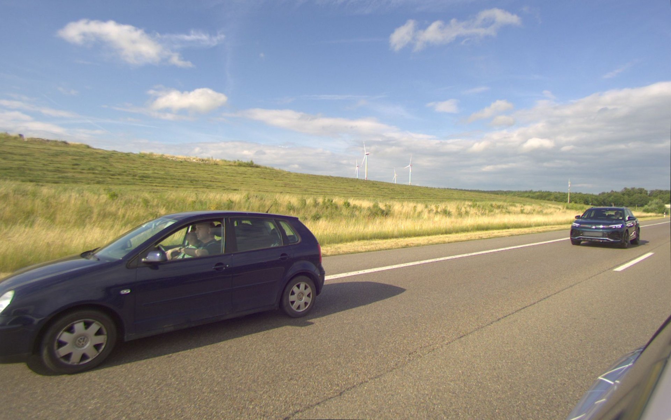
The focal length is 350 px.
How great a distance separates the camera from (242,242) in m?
4.29

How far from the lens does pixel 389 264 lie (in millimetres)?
9245

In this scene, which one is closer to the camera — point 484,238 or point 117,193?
point 484,238

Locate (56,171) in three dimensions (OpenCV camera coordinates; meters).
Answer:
(-27.31, -3.32, 34.51)

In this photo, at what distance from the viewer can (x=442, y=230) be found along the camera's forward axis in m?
21.4

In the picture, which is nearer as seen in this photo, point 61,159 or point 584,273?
point 584,273

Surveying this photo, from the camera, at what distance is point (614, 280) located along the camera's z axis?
7223mm

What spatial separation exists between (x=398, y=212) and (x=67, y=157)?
43.4 m

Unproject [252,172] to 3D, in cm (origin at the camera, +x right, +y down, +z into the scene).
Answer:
(-1517, -631, 6684)

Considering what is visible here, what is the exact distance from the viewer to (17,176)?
99.6ft

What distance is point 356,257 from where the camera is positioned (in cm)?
1083

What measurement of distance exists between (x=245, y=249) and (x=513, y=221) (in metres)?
28.9

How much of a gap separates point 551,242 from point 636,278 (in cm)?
892

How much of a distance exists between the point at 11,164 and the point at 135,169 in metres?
12.0

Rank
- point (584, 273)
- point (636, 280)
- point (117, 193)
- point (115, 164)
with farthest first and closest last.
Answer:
point (115, 164) > point (117, 193) > point (584, 273) > point (636, 280)

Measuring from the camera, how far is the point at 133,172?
41.7 m

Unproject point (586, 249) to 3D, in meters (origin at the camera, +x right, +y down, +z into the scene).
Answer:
(9.47, 1.54, 12.83)

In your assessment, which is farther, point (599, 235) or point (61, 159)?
point (61, 159)

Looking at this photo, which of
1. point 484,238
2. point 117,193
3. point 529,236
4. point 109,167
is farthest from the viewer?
point 109,167

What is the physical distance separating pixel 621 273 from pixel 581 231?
7287 mm

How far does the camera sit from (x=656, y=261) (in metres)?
9.95

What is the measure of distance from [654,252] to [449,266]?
907 centimetres

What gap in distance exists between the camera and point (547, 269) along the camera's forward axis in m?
8.54
